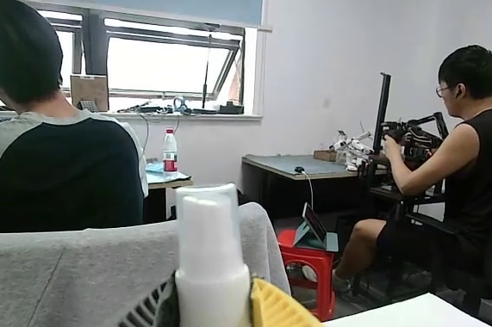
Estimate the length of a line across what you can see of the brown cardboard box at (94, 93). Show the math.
Actual span ≈ 17.8 cm
Edges: (71, 93), (108, 93)
Apparent span = 108 − 71 = 37 px
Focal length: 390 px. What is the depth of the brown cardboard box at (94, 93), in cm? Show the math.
Distance = focal length × actual span / apparent span = 390 × 17.8 / 37 = 187.6 cm
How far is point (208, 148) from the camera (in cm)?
239.4
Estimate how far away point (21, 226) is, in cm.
77.1
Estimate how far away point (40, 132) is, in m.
0.777
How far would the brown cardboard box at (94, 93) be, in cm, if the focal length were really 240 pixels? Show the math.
Distance = focal length × actual span / apparent span = 240 × 17.8 / 37 = 115.5 cm
